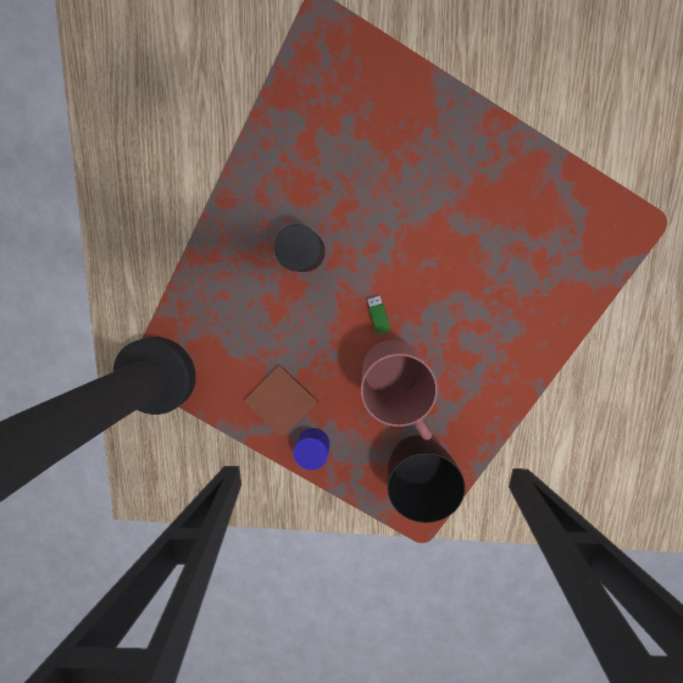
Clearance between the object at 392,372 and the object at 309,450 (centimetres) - 8 cm
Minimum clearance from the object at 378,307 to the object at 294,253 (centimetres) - 6 cm
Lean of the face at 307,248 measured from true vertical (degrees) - 90°
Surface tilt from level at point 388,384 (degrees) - 0°
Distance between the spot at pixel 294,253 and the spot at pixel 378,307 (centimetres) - 11 cm
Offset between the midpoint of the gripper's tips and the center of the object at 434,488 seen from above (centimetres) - 17 cm
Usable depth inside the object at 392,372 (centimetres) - 7 cm
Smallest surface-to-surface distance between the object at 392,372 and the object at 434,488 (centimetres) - 1 cm
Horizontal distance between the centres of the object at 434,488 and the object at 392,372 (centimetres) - 12 cm
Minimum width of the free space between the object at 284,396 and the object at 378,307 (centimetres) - 10 cm
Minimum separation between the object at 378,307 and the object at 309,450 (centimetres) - 13 cm
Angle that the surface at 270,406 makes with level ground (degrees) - 0°
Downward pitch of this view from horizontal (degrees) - 79°
